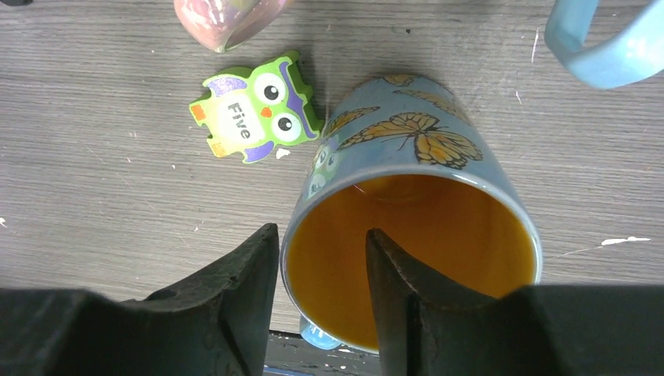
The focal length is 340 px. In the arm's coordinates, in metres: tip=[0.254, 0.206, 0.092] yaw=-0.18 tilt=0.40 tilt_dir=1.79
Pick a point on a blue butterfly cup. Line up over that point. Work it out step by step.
Blue butterfly cup: pixel (611, 64)
Where the gripper would land: (321, 233)
Offset right in the image ≈ 0.080 m
Offset up in the image ≈ 0.076 m
Image right, in the arm's axes = (cos(yaw), sin(yaw)) = (cos(-0.18), sin(-0.18)) = (0.984, -0.179)
Image up, in the arm's axes = (-sin(yaw), cos(yaw)) = (0.179, 0.984)
Move = offset right * image right + offset up * image up = 0.080 * (0.984, -0.179) + 0.076 * (0.179, 0.984) = (0.092, 0.060) m
Goal = tip + move = (0.254, 0.206) + (0.092, 0.060) = (0.346, 0.266) m
Length of the move = sqrt(0.092^2 + 0.060^2) = 0.110 m
Lined up before moving (within 0.02 m)? 0.110 >= 0.02, so no
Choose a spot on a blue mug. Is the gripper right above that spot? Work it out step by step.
Blue mug: pixel (438, 207)
Where the gripper would land: (321, 233)
Offset right in the image ≈ 0.059 m
Offset up in the image ≈ -0.014 m (measured parallel to the ground, though from here the point appears above the landing spot)
Image right, in the arm's axes = (cos(yaw), sin(yaw)) = (cos(-0.18), sin(-0.18)) = (0.984, -0.179)
Image up, in the arm's axes = (-sin(yaw), cos(yaw)) = (0.179, 0.984)
Move = offset right * image right + offset up * image up = 0.059 * (0.984, -0.179) + (-0.014) * (0.179, 0.984) = (0.056, -0.024) m
Goal = tip + move = (0.254, 0.206) + (0.056, -0.024) = (0.310, 0.182) m
Length of the move = sqrt(0.056^2 + (-0.024)^2) = 0.061 m
Lined up (within 0.02 m)? 0.061 >= 0.02, so no
